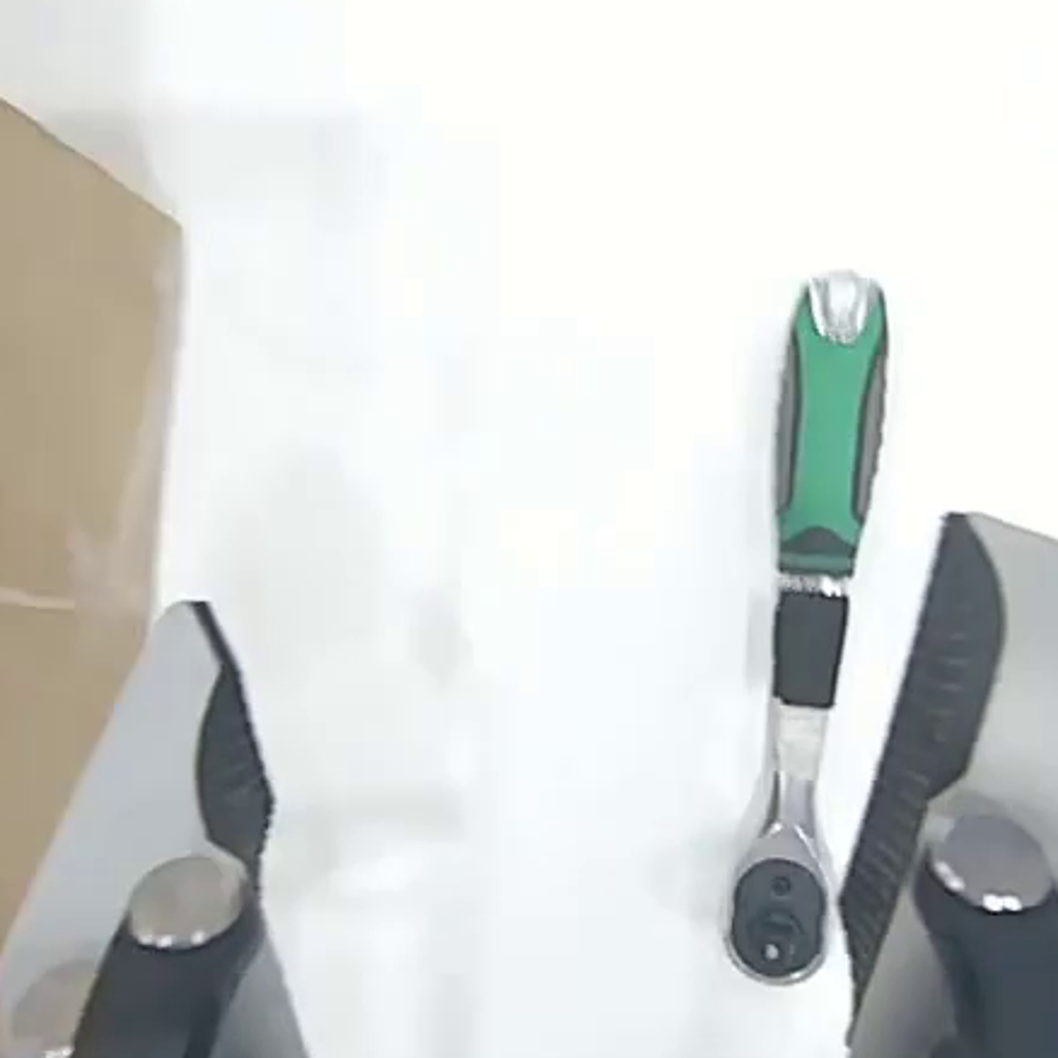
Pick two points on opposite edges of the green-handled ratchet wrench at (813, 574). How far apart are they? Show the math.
Actual span: about 19.8 cm
Endpoints: (769, 982), (846, 273)
Span in pixels = sqrt((846 - 769)^2 + (982 - 273)^2) = 713 px
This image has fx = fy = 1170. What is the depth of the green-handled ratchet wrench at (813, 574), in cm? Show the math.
Distance = focal length * actual span / span in pixels = 1170 * 19.8 / 713 = 32.5 cm
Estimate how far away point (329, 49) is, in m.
0.360
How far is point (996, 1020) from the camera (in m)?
0.075
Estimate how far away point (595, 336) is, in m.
0.355
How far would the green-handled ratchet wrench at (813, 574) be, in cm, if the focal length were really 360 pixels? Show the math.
Distance = focal length * actual span / span in pixels = 360 * 19.8 / 713 = 10.0 cm
